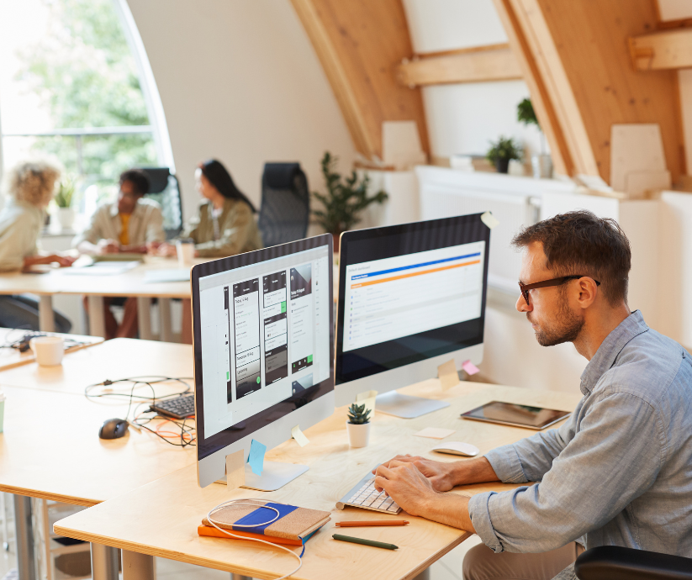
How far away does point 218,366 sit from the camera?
143 cm

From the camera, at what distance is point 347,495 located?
4.97ft

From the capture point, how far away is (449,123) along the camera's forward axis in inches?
221

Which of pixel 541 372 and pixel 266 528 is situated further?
pixel 541 372

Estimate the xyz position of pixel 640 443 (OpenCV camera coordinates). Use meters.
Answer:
(0.50, 0.26, 1.26)

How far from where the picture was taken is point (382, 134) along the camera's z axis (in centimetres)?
587

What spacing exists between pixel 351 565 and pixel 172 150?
502 centimetres

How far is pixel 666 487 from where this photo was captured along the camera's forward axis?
1.31 m

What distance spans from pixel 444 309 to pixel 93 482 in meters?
1.04

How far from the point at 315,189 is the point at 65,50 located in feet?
11.7

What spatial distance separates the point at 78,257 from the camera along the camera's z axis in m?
4.30

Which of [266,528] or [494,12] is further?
[494,12]

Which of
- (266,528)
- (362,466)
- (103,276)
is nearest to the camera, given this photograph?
(266,528)

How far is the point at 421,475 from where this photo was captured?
1.54 m

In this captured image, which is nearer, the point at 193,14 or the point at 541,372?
the point at 541,372

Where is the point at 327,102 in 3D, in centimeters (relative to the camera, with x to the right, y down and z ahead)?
(-16, -162, 639)

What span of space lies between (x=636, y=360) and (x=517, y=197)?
3.26 m

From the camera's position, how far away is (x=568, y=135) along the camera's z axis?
3742 millimetres

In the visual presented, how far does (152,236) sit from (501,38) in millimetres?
2518

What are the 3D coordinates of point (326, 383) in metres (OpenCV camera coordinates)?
(-0.05, 0.22, 1.78)

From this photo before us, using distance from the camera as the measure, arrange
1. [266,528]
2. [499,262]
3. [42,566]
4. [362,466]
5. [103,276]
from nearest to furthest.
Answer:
1. [266,528]
2. [362,466]
3. [42,566]
4. [103,276]
5. [499,262]

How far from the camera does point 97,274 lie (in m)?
3.92

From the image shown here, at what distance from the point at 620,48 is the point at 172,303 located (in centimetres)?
383
